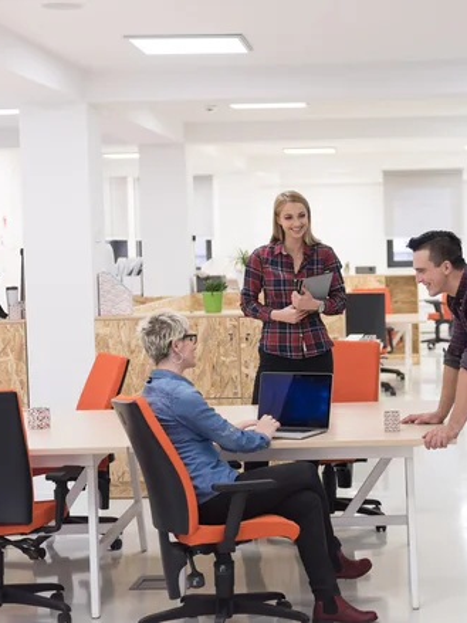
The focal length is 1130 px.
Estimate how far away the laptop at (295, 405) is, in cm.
463.7
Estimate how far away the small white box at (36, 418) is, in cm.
498.8
